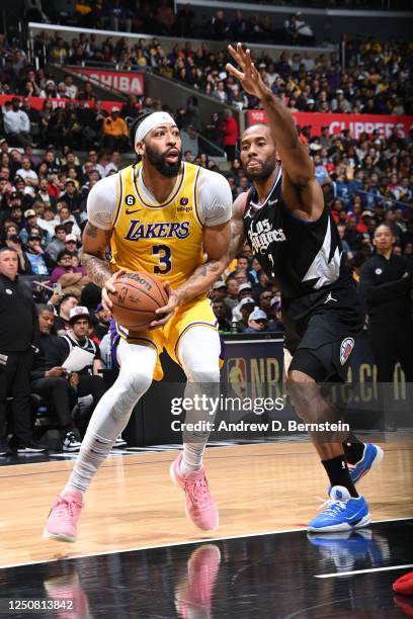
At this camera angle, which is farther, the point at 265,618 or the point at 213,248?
the point at 213,248

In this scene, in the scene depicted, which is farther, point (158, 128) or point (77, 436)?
point (77, 436)

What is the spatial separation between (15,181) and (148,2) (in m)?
13.8

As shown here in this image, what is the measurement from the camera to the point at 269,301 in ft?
41.7

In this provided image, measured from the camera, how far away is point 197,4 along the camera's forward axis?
29.5 metres

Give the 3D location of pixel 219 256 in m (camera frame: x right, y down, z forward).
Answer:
(0.07, -0.30, 5.55)

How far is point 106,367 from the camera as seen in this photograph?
10727 mm

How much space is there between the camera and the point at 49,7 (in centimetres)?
2516

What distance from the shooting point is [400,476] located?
7570 mm

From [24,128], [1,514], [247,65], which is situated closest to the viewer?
[247,65]

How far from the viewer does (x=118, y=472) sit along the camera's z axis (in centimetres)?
836

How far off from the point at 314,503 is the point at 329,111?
20.2 meters

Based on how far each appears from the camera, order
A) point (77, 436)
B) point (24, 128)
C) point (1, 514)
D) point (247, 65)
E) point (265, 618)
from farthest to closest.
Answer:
point (24, 128) → point (77, 436) → point (1, 514) → point (247, 65) → point (265, 618)

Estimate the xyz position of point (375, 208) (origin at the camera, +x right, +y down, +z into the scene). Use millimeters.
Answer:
(3523, -2105, 20766)

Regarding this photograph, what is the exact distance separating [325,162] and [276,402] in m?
12.2

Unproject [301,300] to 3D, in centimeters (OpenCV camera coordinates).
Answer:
(53, -5, 554)

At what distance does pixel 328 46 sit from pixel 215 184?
25900 mm

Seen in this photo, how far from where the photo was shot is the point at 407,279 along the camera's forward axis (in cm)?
1067

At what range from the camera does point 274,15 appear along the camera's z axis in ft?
101

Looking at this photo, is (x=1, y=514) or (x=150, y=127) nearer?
(x=150, y=127)

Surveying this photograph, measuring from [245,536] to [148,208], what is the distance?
72.7 inches

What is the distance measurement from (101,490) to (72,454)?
2366 mm

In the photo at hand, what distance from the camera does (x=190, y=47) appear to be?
86.6 feet
